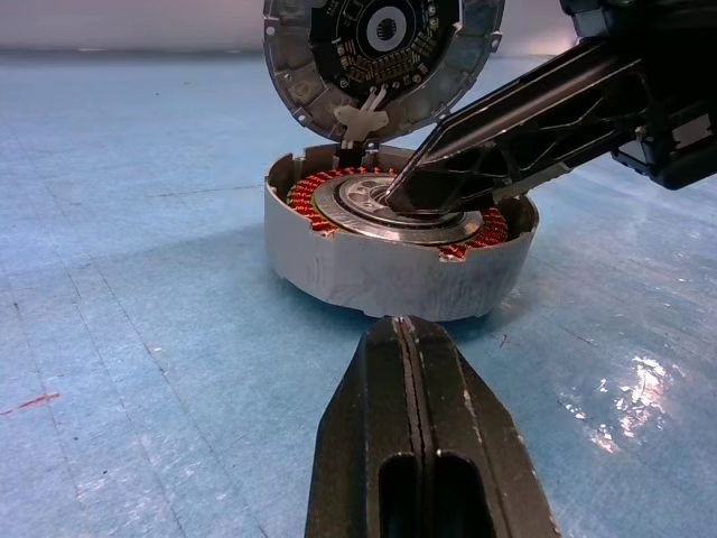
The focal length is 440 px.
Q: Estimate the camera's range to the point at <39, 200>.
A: about 18.7 centimetres
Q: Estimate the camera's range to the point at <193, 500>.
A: about 9.0 centimetres
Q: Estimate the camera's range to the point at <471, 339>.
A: about 14.1 centimetres
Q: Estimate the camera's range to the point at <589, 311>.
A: about 16.4 centimetres
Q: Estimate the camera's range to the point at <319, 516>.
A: about 5.5 centimetres
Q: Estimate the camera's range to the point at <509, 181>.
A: about 11.9 centimetres
